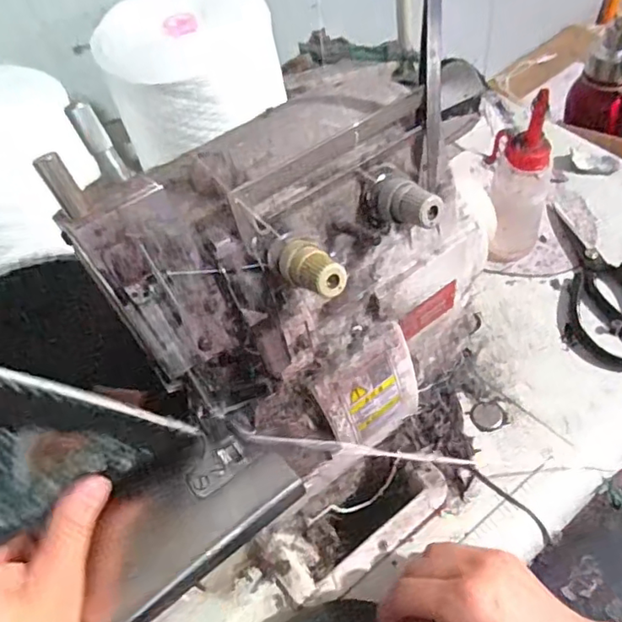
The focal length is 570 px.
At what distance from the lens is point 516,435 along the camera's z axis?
0.41m

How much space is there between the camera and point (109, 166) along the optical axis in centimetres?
27.5

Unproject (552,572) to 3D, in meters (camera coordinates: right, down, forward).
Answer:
(0.178, 0.193, 0.384)

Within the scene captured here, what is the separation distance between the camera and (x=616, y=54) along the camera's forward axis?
64.3 cm

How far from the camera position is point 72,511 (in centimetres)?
28.9

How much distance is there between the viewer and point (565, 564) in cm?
38.6

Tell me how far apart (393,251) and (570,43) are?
3.494ft

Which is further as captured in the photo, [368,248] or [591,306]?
[591,306]

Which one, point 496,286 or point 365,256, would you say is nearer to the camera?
point 365,256

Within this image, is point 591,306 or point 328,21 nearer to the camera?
point 591,306

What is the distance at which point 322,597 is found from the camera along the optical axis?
1.186ft

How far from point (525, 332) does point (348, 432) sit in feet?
0.65

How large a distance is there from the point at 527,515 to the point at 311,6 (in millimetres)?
660

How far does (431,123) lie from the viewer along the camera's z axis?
311 millimetres

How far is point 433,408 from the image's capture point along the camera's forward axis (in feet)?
1.43

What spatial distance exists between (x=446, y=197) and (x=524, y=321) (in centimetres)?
18.0

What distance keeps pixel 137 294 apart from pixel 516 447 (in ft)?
0.97

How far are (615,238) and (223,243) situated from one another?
400 mm

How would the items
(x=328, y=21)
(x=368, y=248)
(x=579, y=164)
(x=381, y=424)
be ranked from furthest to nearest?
(x=328, y=21)
(x=579, y=164)
(x=381, y=424)
(x=368, y=248)

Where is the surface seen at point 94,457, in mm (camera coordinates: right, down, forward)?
(-108, 75, 290)

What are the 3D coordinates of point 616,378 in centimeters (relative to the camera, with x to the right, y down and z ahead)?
(24.7, 5.5, 43.2)

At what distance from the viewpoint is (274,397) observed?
0.34 meters

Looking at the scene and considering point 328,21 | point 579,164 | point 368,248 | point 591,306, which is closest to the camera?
point 368,248
